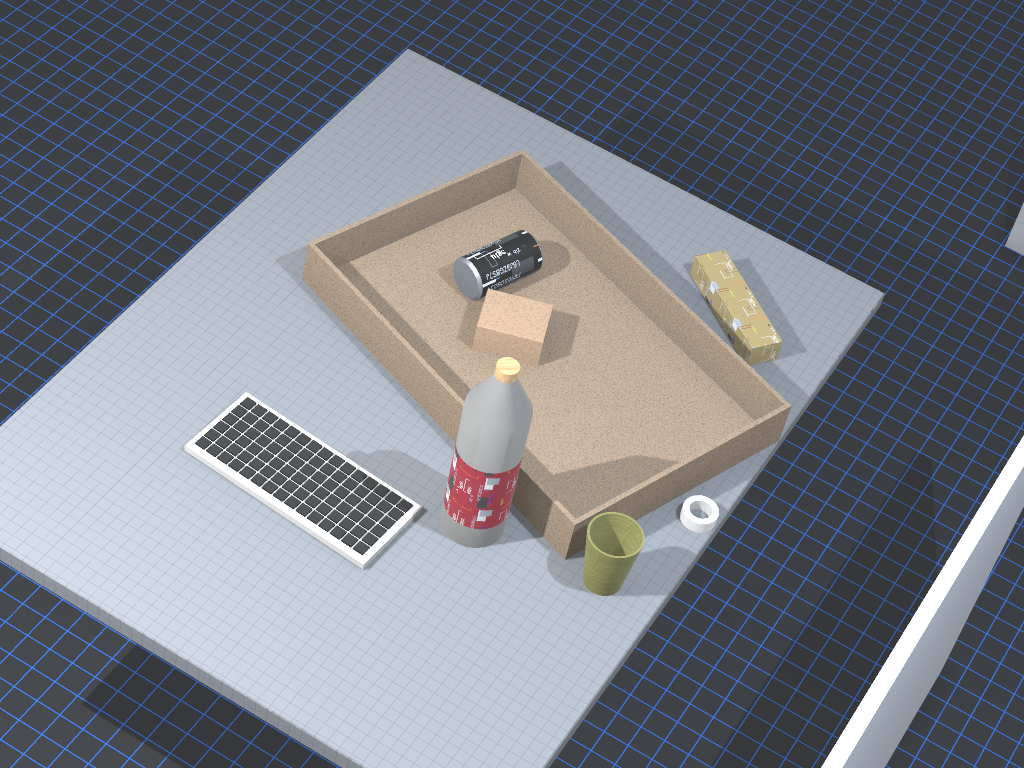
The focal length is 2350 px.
The estimated depth of pixel (593, 126) from the camera is 4.83 m.
The estimated depth of pixel (586, 66) from the camera is 4.96 m.
The estimated depth of the box at (736, 308) from the camera is 3.44 m.
The estimated depth of the bottle at (487, 458) from the camera is 2.98 m.
The estimated depth of the cup at (610, 551) from the camera is 3.11 m.
